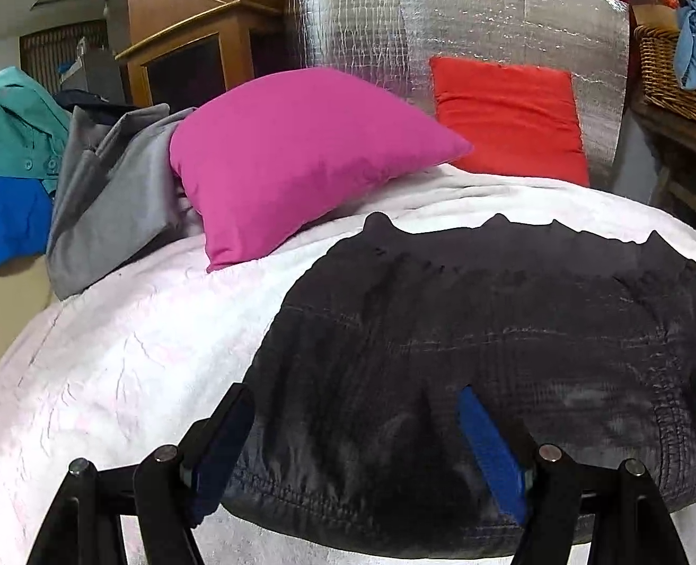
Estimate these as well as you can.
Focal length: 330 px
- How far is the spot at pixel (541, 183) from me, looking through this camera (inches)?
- Somewhere near 20.0in.
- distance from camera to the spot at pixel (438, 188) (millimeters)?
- Roughly 478mm.
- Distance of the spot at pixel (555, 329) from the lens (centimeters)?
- It's about 17.5cm away.
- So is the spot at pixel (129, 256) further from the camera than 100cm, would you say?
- no
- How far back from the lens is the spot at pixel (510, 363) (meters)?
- The depth is 0.162m.
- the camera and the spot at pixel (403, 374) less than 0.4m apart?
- yes
